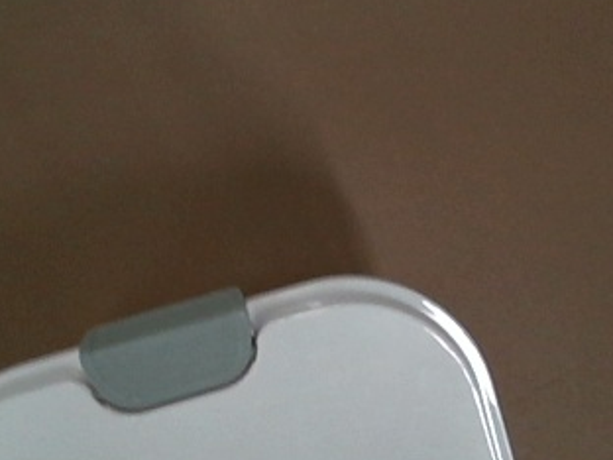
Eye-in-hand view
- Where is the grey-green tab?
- On the white object's edge
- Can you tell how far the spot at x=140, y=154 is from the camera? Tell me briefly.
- Close to 439 mm.
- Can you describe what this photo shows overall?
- A white, glossy object with a rounded corner and a raised rim, which looks like a container lid, enters from the bottom of the view. A grey-green tab sits on its edge. The rest of the view is a plain brown surface with a soft shadow, and the image is slightly blurry.
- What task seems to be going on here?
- It isn't clear from this view, as no gripper or action can be seen.
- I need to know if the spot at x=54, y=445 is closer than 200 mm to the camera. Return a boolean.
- False
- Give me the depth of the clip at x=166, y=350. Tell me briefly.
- Somewhere near 289 mm.
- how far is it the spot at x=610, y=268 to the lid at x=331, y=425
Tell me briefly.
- Best guess: 240 mm.
